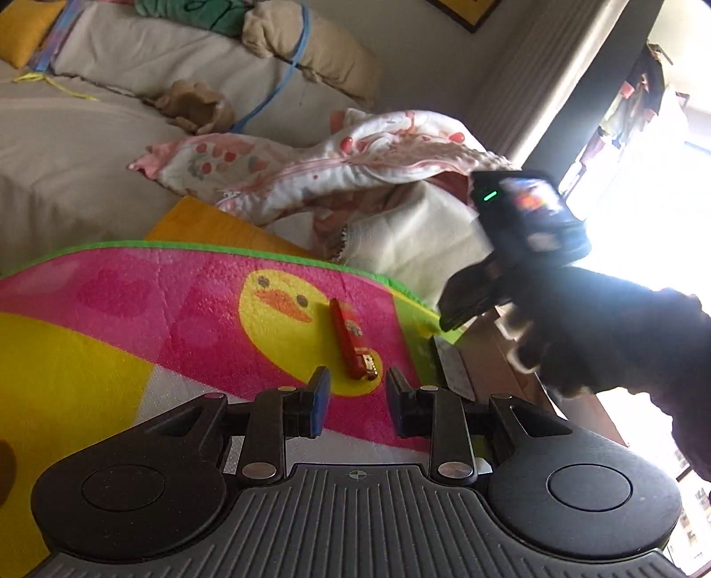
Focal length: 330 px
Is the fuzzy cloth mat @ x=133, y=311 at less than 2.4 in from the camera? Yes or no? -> No.
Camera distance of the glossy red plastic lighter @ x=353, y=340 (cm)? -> 25 cm.
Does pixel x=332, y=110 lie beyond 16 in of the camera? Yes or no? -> Yes.
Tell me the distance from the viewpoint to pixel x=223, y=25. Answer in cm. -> 63 cm.
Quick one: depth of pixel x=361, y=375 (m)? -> 0.23 m.
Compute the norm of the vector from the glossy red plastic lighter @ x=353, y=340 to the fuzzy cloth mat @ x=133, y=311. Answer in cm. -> 15 cm.
